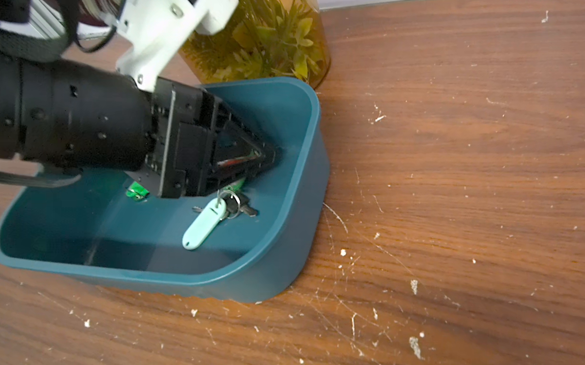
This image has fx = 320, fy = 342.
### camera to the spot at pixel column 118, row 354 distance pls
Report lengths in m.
~0.259 meters.

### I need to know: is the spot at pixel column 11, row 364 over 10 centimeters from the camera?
Yes.

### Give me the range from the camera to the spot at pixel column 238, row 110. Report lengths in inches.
~12.1 inches.

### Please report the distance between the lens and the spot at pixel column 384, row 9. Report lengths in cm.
~43.3 centimeters.

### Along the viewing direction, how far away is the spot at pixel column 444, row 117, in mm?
~282 millimeters.

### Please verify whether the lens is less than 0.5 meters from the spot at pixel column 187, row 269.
Yes.

